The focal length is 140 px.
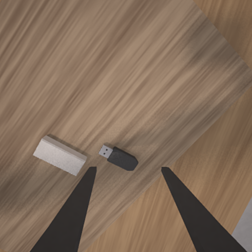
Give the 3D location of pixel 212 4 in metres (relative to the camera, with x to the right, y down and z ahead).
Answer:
(0.079, -0.111, 0.128)

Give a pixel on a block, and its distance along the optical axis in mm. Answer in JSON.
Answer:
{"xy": [60, 155], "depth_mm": 149}

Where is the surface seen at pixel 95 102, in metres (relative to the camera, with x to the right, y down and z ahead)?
(-0.031, -0.024, 0.146)

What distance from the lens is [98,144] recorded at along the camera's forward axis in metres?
0.160

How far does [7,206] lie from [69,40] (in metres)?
0.203

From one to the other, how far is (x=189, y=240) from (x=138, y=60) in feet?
0.844

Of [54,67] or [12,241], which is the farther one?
[12,241]

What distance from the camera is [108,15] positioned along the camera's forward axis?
12.3 cm

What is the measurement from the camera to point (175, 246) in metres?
0.220

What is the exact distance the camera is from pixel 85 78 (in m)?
0.138

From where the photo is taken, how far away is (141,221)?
20.1 centimetres

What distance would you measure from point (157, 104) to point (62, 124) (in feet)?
0.335

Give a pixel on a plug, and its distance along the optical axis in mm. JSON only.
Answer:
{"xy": [119, 157], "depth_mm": 158}

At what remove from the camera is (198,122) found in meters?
0.160

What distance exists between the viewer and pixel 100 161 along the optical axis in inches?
6.56

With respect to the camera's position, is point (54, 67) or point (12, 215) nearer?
point (54, 67)

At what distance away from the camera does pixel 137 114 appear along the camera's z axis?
15.3 centimetres

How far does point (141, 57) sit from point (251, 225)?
1.736 metres
